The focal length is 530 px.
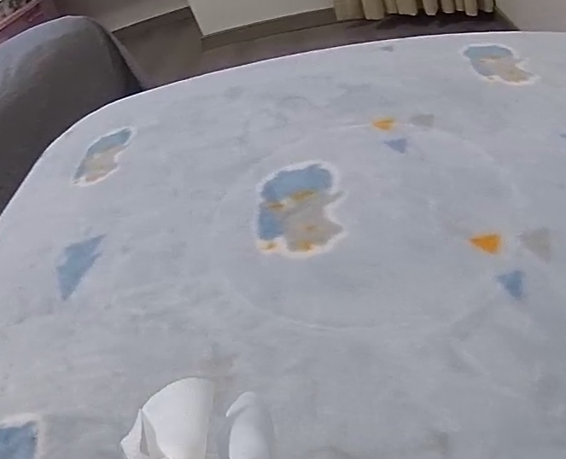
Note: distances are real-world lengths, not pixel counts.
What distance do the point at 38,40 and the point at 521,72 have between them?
870mm

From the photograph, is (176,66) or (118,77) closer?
(118,77)

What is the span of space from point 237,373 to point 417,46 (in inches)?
14.18

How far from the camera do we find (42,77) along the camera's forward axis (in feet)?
2.76

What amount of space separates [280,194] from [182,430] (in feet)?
0.73

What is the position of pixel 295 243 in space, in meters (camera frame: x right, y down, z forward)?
(0.007, 0.007, 0.285)

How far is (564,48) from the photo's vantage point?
0.41 metres

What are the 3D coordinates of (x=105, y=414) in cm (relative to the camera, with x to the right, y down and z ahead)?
(-8.4, 8.6, 22.6)

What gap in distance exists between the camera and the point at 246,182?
0.34m

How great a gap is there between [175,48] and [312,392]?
6.807 feet

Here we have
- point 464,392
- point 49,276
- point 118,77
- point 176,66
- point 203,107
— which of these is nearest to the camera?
point 464,392

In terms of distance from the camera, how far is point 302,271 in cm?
26.8

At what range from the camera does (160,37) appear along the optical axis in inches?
90.17

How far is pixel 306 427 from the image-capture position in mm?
199

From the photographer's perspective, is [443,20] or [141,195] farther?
[443,20]

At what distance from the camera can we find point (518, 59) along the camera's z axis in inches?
16.03

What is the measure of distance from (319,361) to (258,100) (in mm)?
274

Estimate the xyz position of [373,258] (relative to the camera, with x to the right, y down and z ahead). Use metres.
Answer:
(0.046, 0.013, 0.264)

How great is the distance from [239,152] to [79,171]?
15.0 cm

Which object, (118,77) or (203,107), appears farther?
(118,77)

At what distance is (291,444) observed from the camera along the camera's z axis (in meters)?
0.20

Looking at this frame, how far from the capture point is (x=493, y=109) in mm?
350

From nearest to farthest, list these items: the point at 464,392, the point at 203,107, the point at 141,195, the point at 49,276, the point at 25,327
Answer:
the point at 464,392 → the point at 25,327 → the point at 49,276 → the point at 141,195 → the point at 203,107
